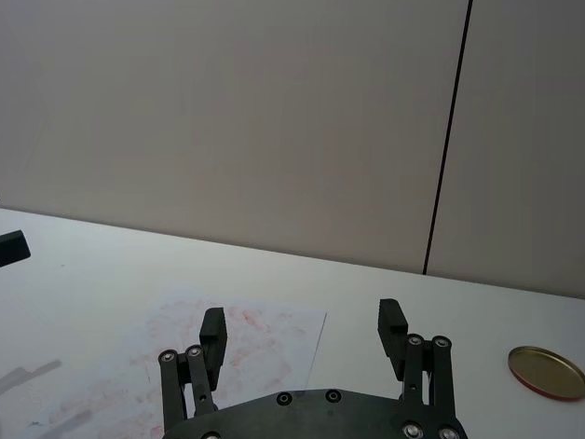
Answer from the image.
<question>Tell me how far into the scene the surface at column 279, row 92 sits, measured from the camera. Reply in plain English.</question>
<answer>The z-distance from the camera to the surface at column 279, row 92 is 18.9 inches.</answer>
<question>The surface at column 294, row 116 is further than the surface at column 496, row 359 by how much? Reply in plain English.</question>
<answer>The surface at column 294, row 116 is more remote from the camera than the surface at column 496, row 359 by 4.4 inches.</answer>
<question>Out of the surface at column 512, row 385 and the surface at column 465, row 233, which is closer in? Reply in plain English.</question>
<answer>Of the surface at column 512, row 385 and the surface at column 465, row 233, the shallower in depth is the surface at column 512, row 385.</answer>
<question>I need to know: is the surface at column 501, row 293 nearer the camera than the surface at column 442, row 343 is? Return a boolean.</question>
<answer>false</answer>
